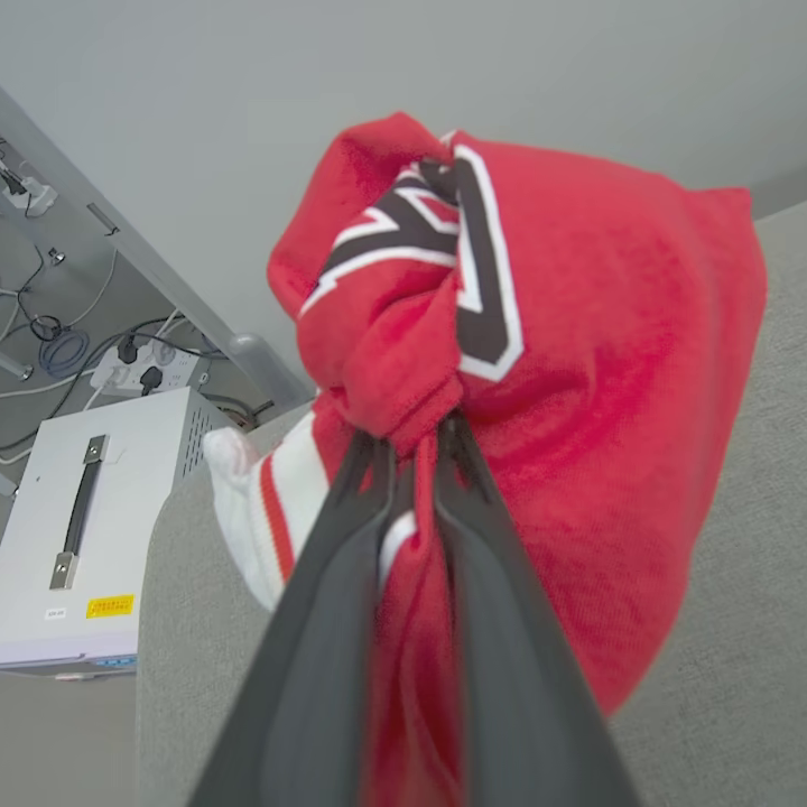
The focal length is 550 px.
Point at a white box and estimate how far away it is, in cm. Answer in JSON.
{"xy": [90, 528], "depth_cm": 66.1}
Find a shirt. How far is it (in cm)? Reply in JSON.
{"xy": [605, 448], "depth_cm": 9.9}
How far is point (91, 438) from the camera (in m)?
0.739
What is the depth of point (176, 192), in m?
0.474
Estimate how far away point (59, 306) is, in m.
1.254
